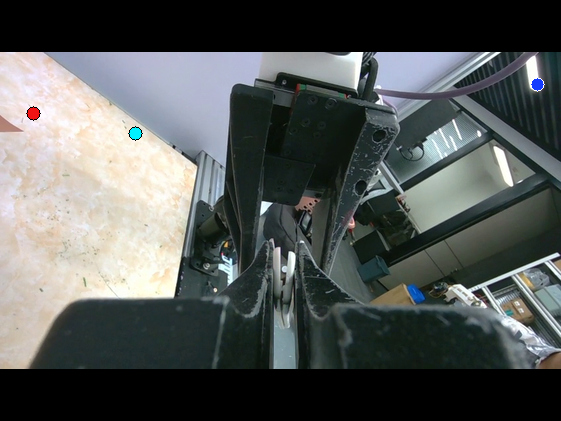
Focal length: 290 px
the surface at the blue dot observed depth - 306.8 centimetres
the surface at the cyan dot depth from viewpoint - 66.3 centimetres
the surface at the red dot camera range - 48.0 centimetres
